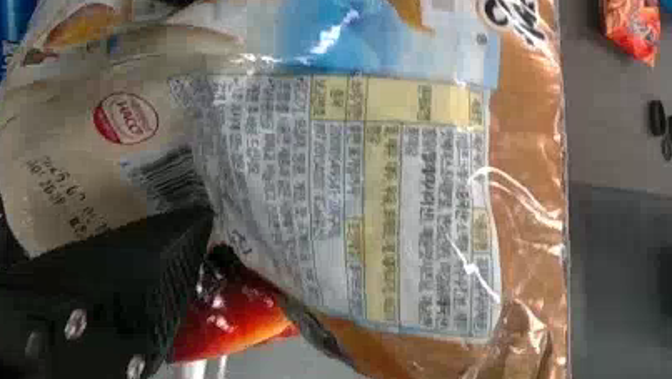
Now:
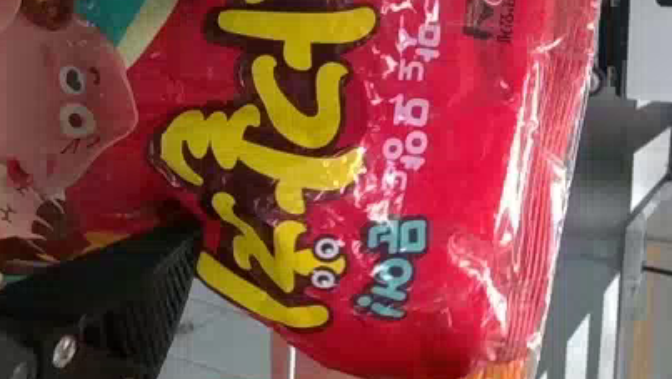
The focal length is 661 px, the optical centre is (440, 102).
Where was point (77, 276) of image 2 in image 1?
on the gripper
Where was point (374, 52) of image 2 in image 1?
out of view
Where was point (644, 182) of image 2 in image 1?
out of view
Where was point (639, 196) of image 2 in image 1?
out of view
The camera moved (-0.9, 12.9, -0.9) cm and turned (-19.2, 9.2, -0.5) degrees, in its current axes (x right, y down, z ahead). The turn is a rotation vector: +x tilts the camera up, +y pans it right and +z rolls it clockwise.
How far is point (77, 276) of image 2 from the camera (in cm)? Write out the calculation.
Same point in image 1: it moves with the camera, so can't triangulate
Estimated depth ≈ 13.1 cm
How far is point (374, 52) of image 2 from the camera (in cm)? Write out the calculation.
Same point in image 1: out of view, so can't triangulate
Estimated depth ≈ 16.1 cm
